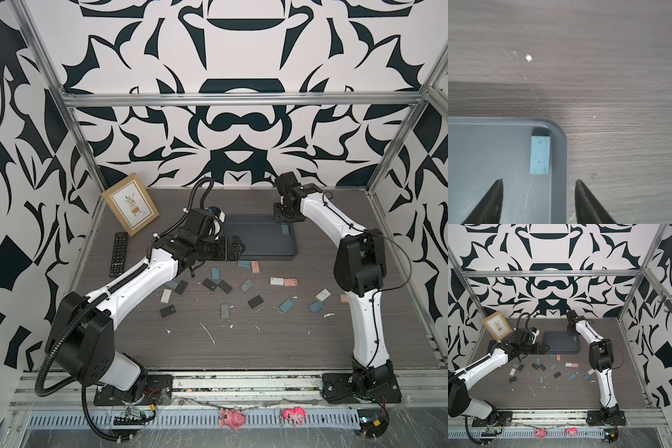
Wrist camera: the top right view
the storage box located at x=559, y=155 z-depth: 17 centimetres
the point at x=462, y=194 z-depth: 15 centimetres
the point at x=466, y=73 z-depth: 15 centimetres
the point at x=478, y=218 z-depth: 6 centimetres
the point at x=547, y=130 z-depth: 17 centimetres
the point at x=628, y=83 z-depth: 20 centimetres
